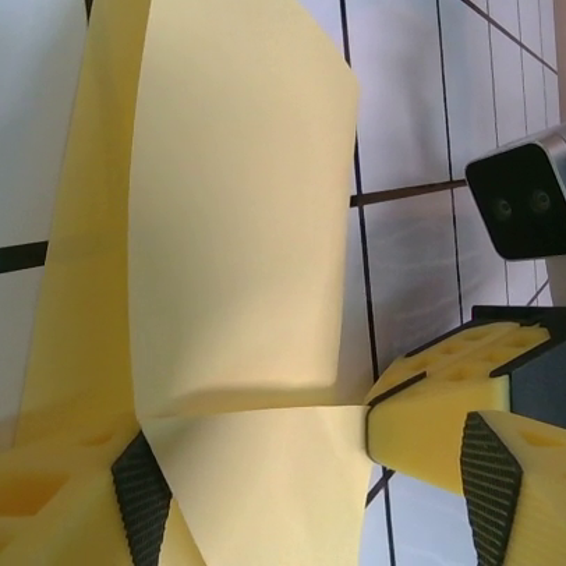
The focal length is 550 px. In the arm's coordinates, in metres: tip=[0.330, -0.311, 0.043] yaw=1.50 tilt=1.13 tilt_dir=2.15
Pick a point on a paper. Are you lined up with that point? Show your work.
Paper: at (230, 205)
Going straight down, the gripper lands at: (207, 418)
Gap right in the picture ≈ 0.011 m
Gap up in the picture ≈ 0.044 m
Picture right, in the arm's axes = (cos(yaw), sin(yaw)) = (cos(1.50), sin(1.50)) = (0.071, 0.997)
Picture up, in the arm's axes = (-sin(yaw), cos(yaw)) = (-0.997, 0.071)
Move = gap right × picture right + gap up × picture up = 0.011 × (0.071, 0.997) + 0.044 × (-0.997, 0.071) = (-0.043, 0.014) m
Target = tip + move = (0.330, -0.311) + (-0.043, 0.014) = (0.287, -0.297) m
Length of the move = √((-0.043)² + 0.014²) = 0.045 m
Lined up (within 0.02 m)? 0.045 ≥ 0.02, so no
